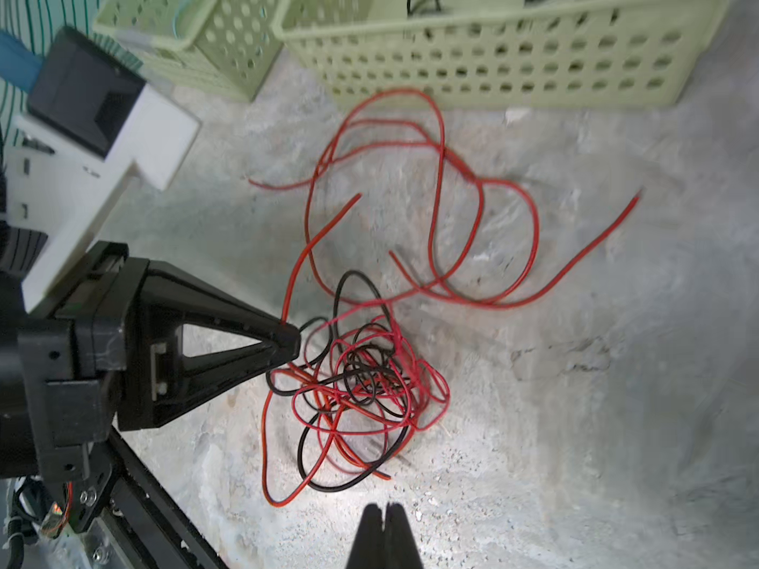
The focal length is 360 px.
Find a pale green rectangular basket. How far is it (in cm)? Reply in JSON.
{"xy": [570, 52], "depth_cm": 21.9}
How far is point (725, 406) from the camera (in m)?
0.198
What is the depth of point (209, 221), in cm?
38.6
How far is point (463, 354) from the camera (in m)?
0.256
